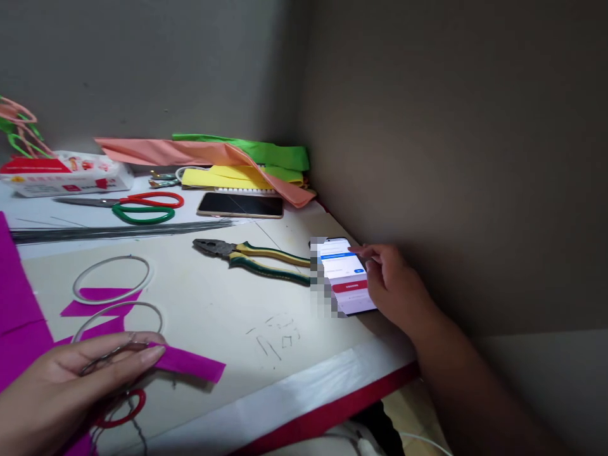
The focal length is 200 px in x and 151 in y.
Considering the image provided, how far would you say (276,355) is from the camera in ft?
0.734

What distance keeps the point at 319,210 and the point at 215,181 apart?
251mm

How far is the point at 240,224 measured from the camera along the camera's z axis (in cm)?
37.2

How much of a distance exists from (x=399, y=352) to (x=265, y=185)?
1.506ft

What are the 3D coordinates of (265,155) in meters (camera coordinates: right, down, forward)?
(-0.099, -0.249, 0.503)

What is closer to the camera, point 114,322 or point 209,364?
point 209,364

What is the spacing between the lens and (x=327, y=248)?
0.340 m

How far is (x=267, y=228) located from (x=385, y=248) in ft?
0.694

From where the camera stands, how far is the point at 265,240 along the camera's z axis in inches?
13.66

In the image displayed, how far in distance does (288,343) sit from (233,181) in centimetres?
42.0

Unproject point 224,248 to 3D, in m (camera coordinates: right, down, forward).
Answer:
(-0.123, 0.042, 0.301)

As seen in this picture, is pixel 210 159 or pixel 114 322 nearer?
pixel 114 322

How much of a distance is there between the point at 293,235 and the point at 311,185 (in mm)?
206

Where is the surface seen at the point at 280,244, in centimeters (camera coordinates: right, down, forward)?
(-4.2, 3.8, 34.1)

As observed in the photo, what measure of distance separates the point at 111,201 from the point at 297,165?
1.274 ft

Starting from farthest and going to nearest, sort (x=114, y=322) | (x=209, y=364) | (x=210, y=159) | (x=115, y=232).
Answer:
(x=210, y=159), (x=115, y=232), (x=114, y=322), (x=209, y=364)

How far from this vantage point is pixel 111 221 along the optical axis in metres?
0.339

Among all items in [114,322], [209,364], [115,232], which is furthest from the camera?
[115,232]

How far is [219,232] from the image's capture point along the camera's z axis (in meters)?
0.351

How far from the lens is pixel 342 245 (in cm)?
35.3

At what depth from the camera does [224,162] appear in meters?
0.480

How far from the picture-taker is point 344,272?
312 millimetres

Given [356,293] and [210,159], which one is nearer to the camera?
[356,293]
